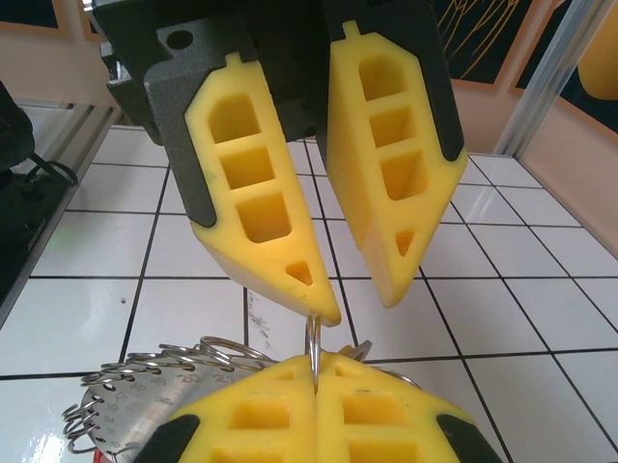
distance camera the surface at [422, 374]
=> Around 33.7 cm.
distance camera the surface at [15, 334]
=> Around 30.7 cm.
distance camera the surface at [494, 209]
=> Around 56.3 cm.
distance camera the surface at [280, 65]
=> Around 11.5 cm.
distance camera the surface at [533, 83]
=> Around 67.7 cm.
distance camera the surface at [192, 182]
=> Around 8.4 cm.
What's the camera depth reading for the surface at [594, 128]?
=> Around 60.2 cm.
